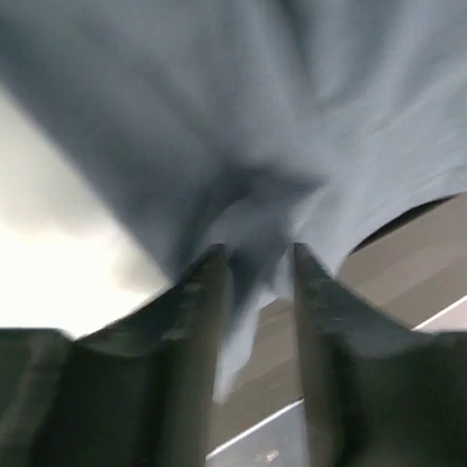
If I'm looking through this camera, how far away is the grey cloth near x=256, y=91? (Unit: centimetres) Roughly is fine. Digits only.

15

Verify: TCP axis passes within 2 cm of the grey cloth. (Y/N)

N.

